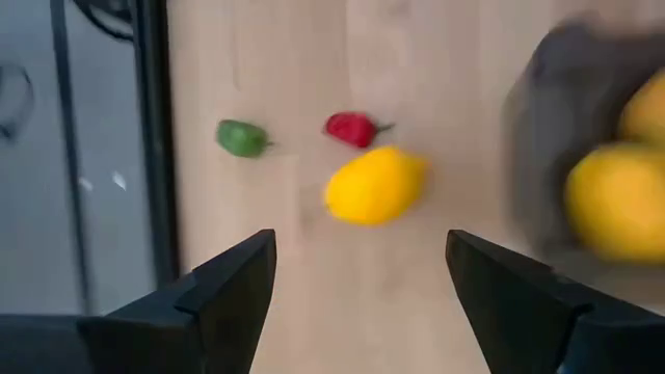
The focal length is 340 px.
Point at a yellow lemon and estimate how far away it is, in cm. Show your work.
Pixel: (615, 183)
Edges: (615, 145), (615, 259)
Size in pixels = 259 − 145 = 114 px
Real size ≈ 6.3 cm
Depth = focal length × real size / size in pixels = 340 × 6.3 / 114 = 18.8 cm
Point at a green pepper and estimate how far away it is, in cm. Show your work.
Pixel: (241, 136)
Edges: (216, 133), (267, 145)
Size in pixels = √((267 − 216)² + (145 − 133)²) = 52 px
Real size ≈ 4.0 cm
Depth = focal length × real size / size in pixels = 340 × 4.0 / 52 = 26.2 cm
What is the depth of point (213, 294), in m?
0.063
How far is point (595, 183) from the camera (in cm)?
17.5
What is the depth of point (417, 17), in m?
0.238
